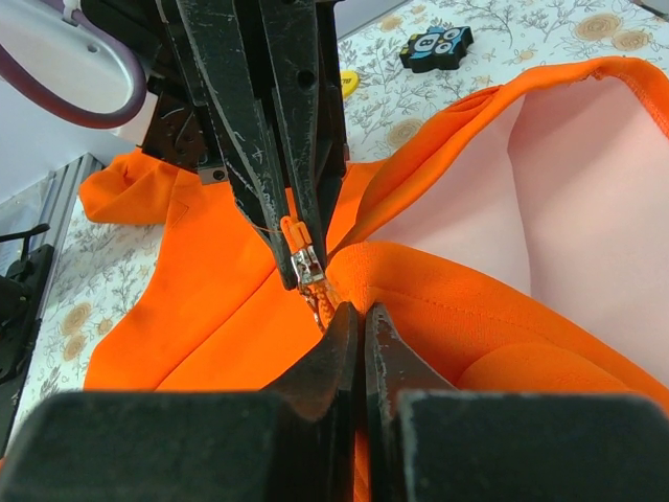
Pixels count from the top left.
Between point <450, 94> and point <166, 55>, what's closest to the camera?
point <166, 55>
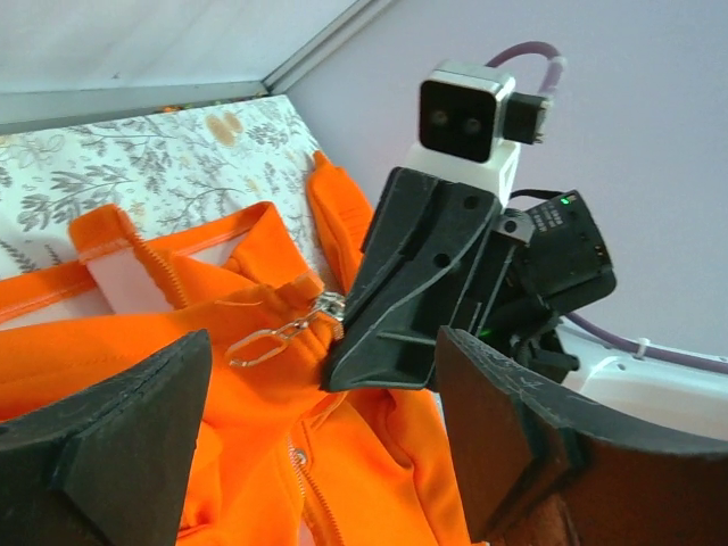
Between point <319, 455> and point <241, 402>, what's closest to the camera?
point <241, 402>
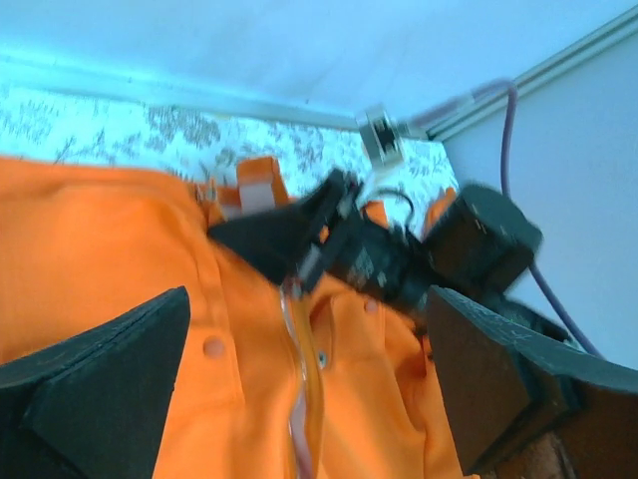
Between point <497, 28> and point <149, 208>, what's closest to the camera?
point <149, 208>
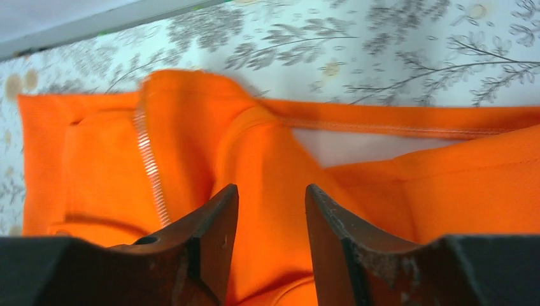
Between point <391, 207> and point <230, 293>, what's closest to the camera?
point <391, 207>
